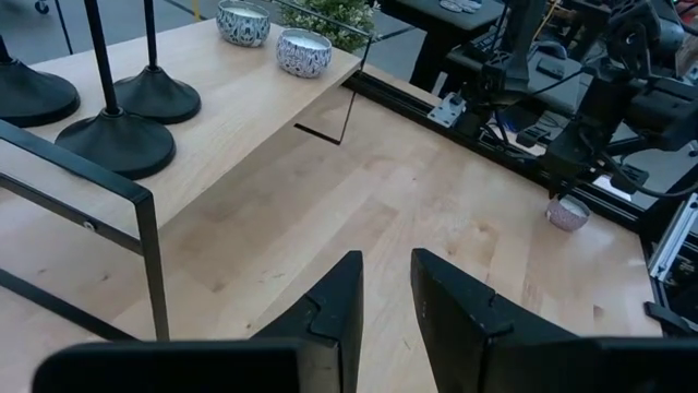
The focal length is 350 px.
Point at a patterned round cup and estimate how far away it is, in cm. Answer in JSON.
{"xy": [243, 23], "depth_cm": 40.0}
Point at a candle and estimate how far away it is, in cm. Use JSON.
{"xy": [301, 42], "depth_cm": 38.2}
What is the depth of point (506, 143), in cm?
71.5
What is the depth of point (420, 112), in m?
0.732
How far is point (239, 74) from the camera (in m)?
0.366
